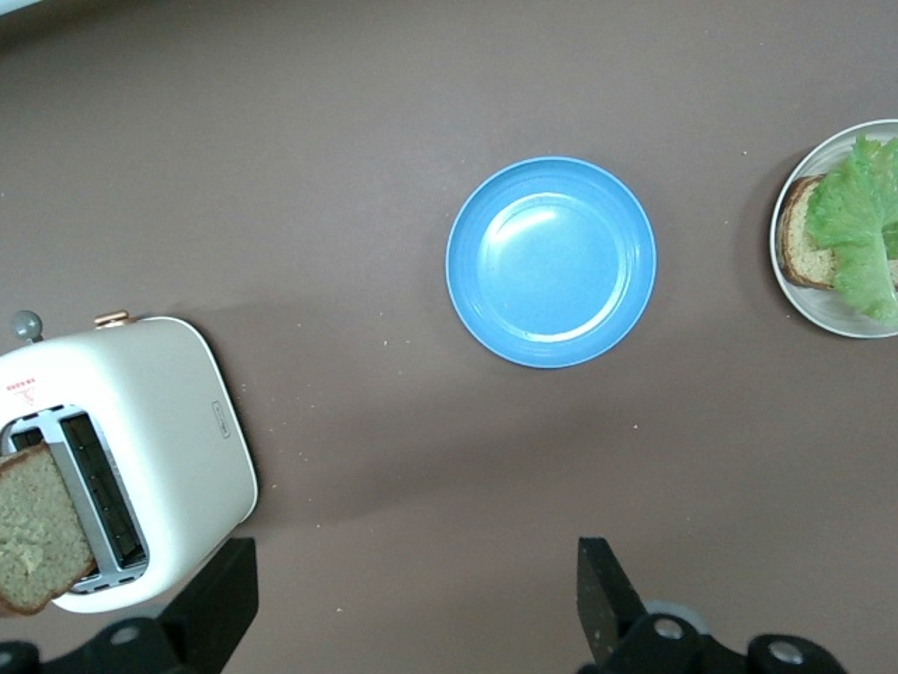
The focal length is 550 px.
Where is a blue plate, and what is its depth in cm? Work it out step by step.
Location: (550, 253)
Edge pixels: (551, 157), (551, 367)
Span in pixels = 367 − 157 = 210 px
Real span ≈ 20.0 cm
Distance from the camera = focal length × real span / span in pixels = 550 × 20.0 / 210 = 52.4 cm
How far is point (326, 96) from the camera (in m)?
0.53
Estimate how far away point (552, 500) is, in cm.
57.2
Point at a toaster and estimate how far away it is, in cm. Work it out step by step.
Location: (126, 399)
Edge pixels: (82, 333), (172, 584)
Span in pixels = √((172 − 82)² + (584 − 333)²) = 267 px
Real span ≈ 21.2 cm
Distance from the camera = focal length × real span / span in pixels = 550 × 21.2 / 267 = 43.7 cm
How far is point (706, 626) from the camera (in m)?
0.58
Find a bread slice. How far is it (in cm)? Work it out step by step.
Location: (45, 551)
Edge pixels: (47, 447), (47, 601)
Span in pixels = 601 − 447 = 154 px
Real span ≈ 11.2 cm
Distance from the camera = focal length × real span / span in pixels = 550 × 11.2 / 154 = 40.0 cm
